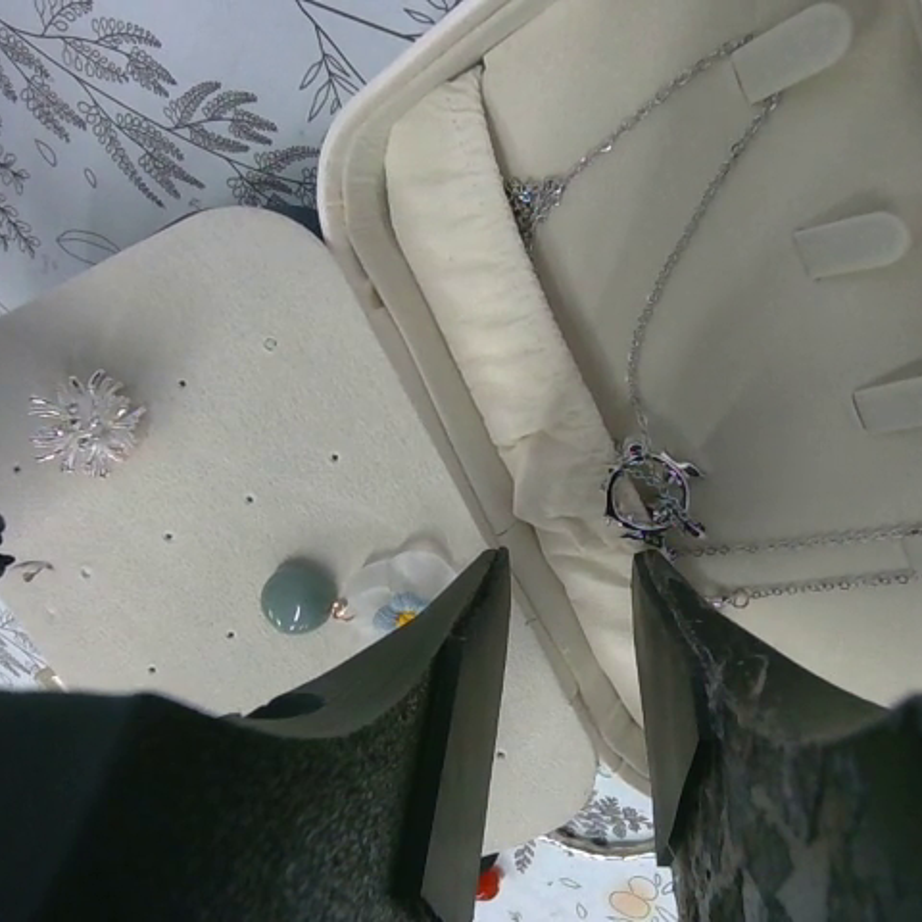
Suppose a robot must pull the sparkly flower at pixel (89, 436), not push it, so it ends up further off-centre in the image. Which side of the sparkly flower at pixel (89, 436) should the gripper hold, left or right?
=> left
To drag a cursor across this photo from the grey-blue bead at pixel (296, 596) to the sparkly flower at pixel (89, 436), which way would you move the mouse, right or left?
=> left
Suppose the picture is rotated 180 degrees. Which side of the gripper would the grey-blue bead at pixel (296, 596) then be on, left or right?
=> right
